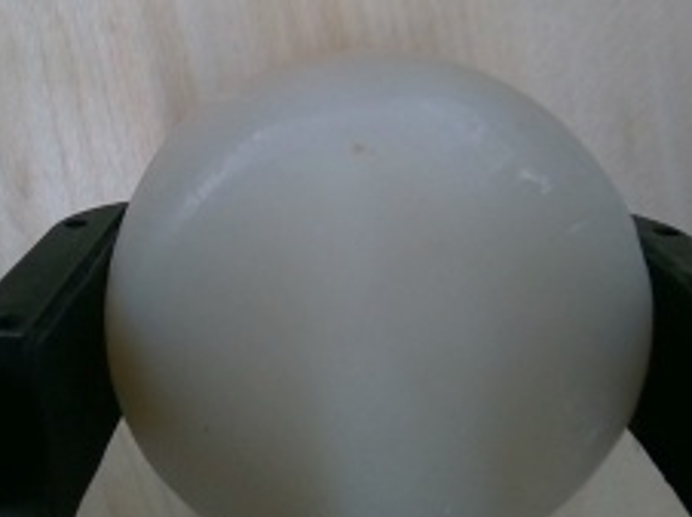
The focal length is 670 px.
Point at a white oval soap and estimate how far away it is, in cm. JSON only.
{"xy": [378, 319], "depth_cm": 7.0}
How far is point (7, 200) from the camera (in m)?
0.12
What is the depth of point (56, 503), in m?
0.07
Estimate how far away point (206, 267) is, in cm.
7.1
